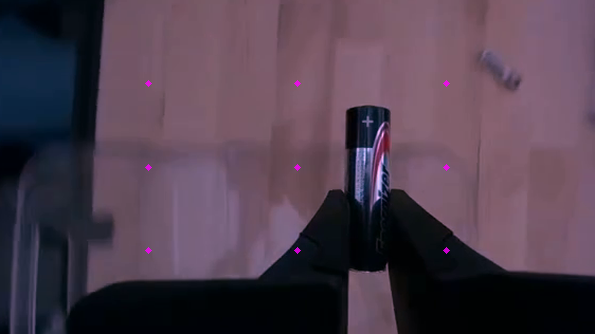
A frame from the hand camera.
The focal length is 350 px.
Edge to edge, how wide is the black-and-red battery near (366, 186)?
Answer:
Roughly 0.5in.
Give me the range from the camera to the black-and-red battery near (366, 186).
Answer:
Roughly 3.7in.
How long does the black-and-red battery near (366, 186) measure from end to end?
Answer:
Roughly 1.8in.
